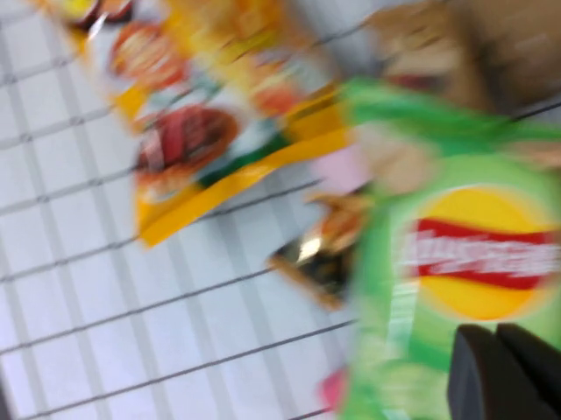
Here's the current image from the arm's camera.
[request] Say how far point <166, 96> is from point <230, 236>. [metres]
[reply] 0.103 metres.
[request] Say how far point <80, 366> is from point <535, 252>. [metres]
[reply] 0.294 metres.
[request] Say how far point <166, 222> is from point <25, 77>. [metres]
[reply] 0.176 metres.
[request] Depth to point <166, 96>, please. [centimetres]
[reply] 32.1 centimetres.
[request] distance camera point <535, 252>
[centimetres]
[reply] 24.7 centimetres.
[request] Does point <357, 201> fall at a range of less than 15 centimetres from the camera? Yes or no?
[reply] No.
